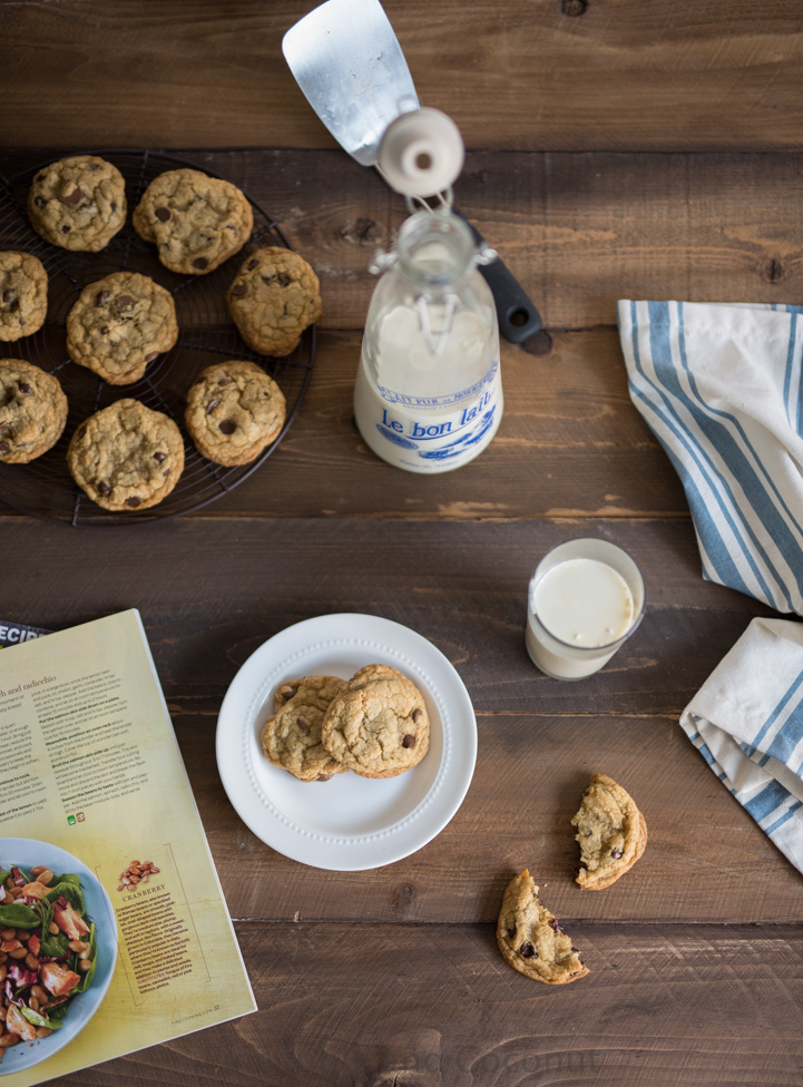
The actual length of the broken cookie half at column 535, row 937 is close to 71 mm.
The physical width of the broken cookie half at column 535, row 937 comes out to 41 mm.
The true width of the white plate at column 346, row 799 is 164 mm.
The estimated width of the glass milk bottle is 78 mm.
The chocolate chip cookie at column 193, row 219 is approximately 78 mm in width.
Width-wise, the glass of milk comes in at 71 mm.
